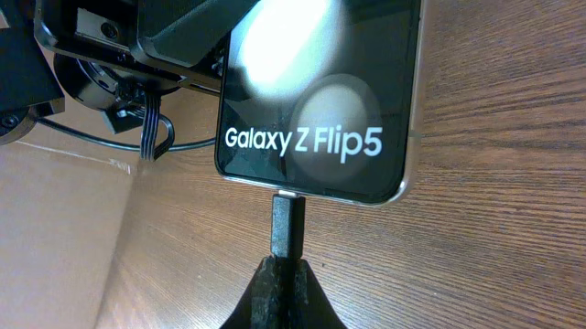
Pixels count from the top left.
What's the lateral misalignment of the phone relative to the jaws? (in meters) 0.009 meters right
To get the phone straight ahead of the gripper, up or down in its camera view? Up
Distance of the phone from the lens? (in meters) Around 0.085 meters
